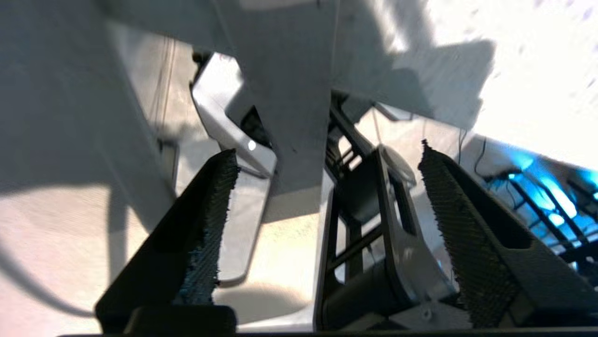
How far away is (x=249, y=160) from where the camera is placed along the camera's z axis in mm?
1008
